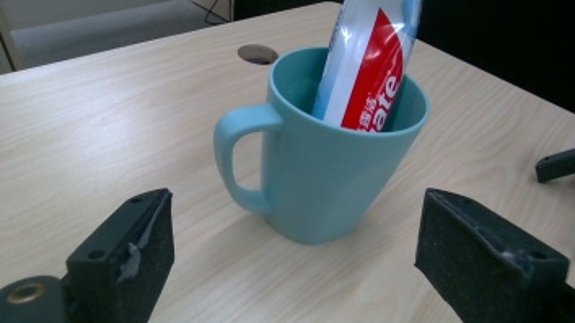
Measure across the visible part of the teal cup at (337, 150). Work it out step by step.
True size ~ 7.9 cm
Endpoints: (266, 102), (385, 182)
Size in pixels = sqrt((385 - 266)**2 + (182 - 102)**2) = 143 px
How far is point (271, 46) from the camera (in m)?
0.437
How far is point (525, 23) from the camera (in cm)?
68.3
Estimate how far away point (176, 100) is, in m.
0.329
